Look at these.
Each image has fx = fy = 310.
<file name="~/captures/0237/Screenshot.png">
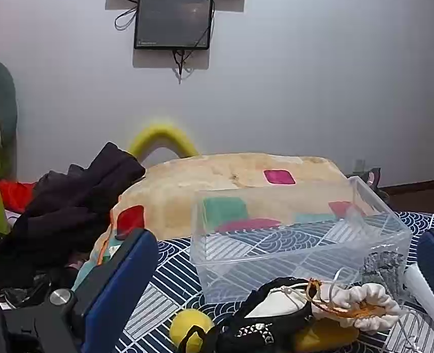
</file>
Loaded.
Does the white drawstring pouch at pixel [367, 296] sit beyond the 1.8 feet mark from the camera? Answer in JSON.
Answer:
{"result": false}
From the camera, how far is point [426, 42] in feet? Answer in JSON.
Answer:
{"result_ft": 5.5}
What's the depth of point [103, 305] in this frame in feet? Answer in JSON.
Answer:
{"result_ft": 0.3}
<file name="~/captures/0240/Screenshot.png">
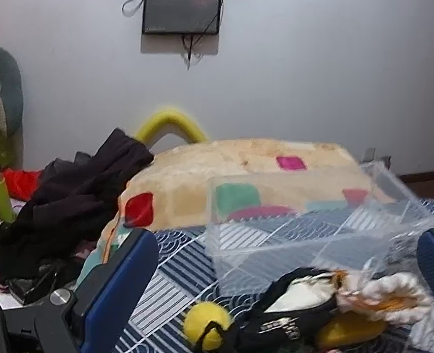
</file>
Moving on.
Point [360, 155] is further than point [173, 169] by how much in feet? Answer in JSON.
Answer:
{"result_ft": 3.6}
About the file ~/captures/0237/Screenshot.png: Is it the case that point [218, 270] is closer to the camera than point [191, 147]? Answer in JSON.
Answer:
{"result": true}
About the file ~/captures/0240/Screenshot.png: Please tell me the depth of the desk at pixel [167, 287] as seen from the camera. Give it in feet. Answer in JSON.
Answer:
{"result_ft": 1.2}
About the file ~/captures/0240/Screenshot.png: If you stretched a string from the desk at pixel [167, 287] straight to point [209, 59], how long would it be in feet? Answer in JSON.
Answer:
{"result_ft": 4.7}
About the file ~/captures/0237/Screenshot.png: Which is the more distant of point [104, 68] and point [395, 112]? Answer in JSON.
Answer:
{"result": "point [395, 112]"}
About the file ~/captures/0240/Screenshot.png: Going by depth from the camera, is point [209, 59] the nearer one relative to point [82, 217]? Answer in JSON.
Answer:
{"result": false}
